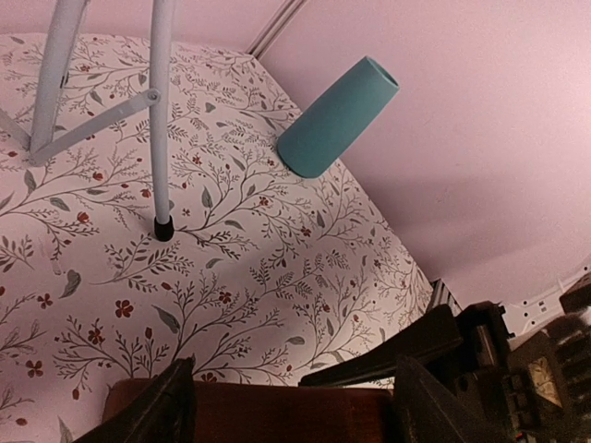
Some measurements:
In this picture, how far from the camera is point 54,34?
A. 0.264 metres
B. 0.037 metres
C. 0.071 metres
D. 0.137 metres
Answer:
D. 0.137 metres
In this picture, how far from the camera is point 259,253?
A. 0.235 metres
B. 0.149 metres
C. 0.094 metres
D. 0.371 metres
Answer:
D. 0.371 metres
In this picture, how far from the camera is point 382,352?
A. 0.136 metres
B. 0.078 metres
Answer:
A. 0.136 metres
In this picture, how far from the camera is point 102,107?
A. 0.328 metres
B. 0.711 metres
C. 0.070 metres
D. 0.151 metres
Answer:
A. 0.328 metres
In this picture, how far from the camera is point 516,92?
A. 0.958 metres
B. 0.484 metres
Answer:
B. 0.484 metres
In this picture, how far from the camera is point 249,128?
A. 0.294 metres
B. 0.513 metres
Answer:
B. 0.513 metres
